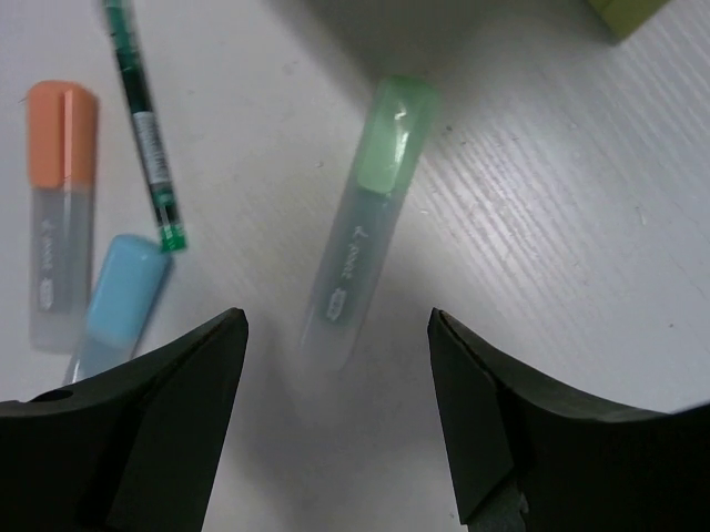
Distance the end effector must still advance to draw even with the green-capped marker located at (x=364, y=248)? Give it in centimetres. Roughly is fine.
Along where the gripper points, the separation between its tips and the green-capped marker located at (x=364, y=248) is 3 cm.
